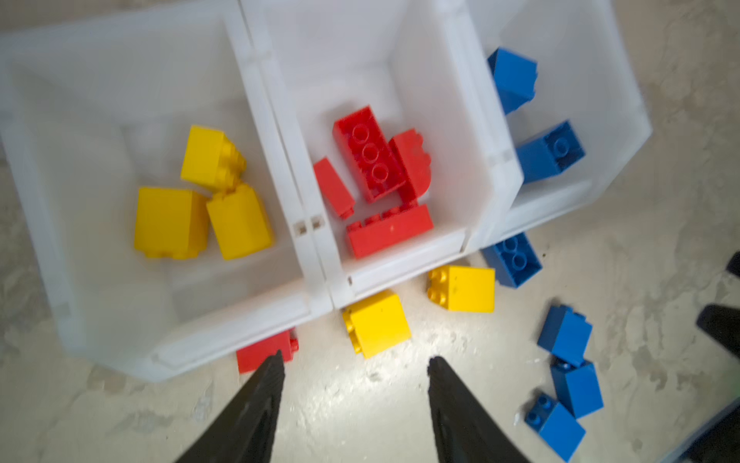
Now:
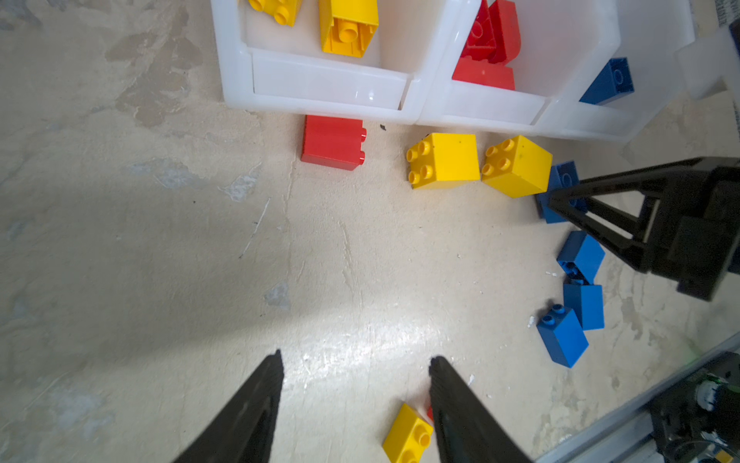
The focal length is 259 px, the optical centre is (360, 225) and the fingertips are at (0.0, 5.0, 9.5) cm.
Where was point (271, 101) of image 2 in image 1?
[189, 369]
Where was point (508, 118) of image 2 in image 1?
[432, 259]
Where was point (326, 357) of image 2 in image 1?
out of view
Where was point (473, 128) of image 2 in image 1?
[396, 282]
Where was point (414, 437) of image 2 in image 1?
out of view
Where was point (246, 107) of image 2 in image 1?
[173, 376]
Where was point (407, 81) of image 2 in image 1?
[305, 299]
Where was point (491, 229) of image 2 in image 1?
[452, 343]
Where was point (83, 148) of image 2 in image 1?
[75, 432]
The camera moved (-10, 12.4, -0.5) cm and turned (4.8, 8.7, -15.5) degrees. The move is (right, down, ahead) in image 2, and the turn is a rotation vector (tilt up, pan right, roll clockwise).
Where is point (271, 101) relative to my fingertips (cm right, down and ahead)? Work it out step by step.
Same point in image 1: (189, 369)
Lens distortion: small, but non-square pixels can throw off triangulation
Depth by eye ~ 14.1 cm
Right of the camera ~ -4.9 cm
Down from the camera ~ -6.3 cm
From the fingertips = (right, down, depth) - fingertips = (-4.9, -6.3, 14.1) - (0.0, 5.0, 9.5) = (-4.9, -11.3, 4.6) cm
Is that point where the fingertips would close? no
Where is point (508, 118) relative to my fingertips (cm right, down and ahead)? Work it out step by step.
Same point in image 1: (432, 259)
Lens distortion: small
Corrected for the turn = (432, 259) rotated by (-4.8, -8.7, 15.5) degrees = (378, 293)
Shift in y = 293 - 118 = 175 px
Pixels from centre = 293 - 225 = 68 px
Depth = (focal length * move down - pixels from centre * move ahead) / shift = (259 * 12.4 - 68 * (-0.5)) / 175 = (3211.6 - (-34)) / 175 = 3245.6 / 175 = 18.5 cm
Right of the camera ~ 10.6 cm
Down from the camera ~ -7.2 cm
From the fingertips = (right, down, depth) - fingertips = (10.6, -7.2, 18.5) - (0.0, 5.0, 9.5) = (10.6, -12.2, 9.0) cm
Is that point where the fingertips would close? no
